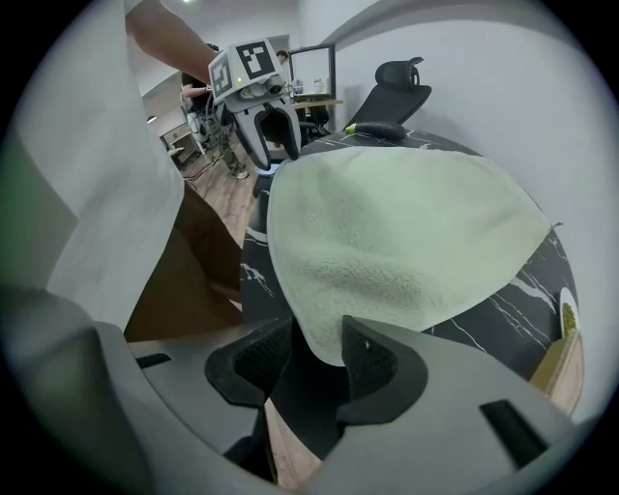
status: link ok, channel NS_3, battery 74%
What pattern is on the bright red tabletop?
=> The tabletop is black, with white marble-like veins.
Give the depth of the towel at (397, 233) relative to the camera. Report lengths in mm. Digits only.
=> 126
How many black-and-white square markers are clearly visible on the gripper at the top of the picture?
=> Two
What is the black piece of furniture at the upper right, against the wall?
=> It is an office chair with a headrest.
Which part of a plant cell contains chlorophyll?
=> The chloroplast
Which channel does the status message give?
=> NS_3
